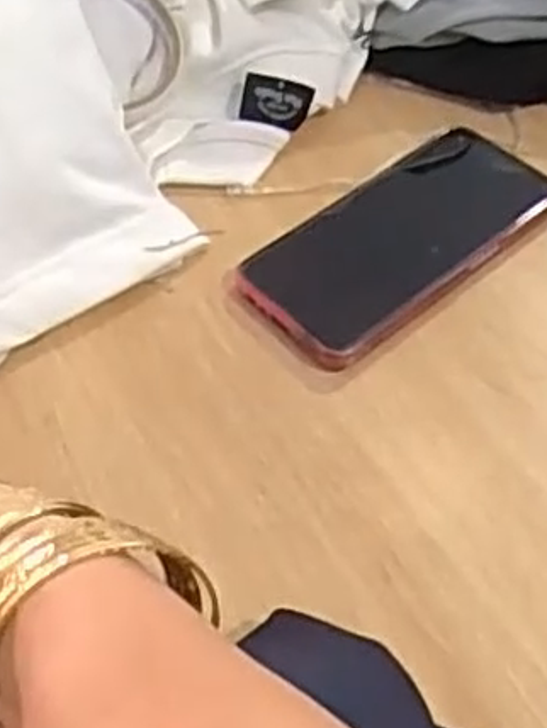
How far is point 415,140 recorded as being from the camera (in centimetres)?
58.0

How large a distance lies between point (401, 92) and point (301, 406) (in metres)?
0.219

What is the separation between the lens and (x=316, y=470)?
46.6 cm

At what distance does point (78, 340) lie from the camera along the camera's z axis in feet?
1.689

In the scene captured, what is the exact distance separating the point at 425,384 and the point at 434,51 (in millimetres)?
214

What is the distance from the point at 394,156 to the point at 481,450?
0.180 meters

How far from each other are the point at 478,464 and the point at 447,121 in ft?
0.697

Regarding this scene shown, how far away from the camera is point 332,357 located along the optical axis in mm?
494

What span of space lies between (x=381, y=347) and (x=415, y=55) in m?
0.197

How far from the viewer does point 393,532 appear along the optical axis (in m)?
0.447

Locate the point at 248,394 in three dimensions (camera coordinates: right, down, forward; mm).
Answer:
(-11, 13, 494)

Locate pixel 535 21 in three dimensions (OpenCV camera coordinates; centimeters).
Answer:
(14.3, -18.6, 57.1)

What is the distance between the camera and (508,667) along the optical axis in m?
0.416

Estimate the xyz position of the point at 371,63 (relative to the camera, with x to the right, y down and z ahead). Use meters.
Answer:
(0.056, -0.173, 0.611)

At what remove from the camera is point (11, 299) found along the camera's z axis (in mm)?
494

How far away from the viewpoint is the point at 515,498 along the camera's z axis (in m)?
0.457

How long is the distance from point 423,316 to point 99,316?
0.498ft

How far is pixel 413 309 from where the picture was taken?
0.503m
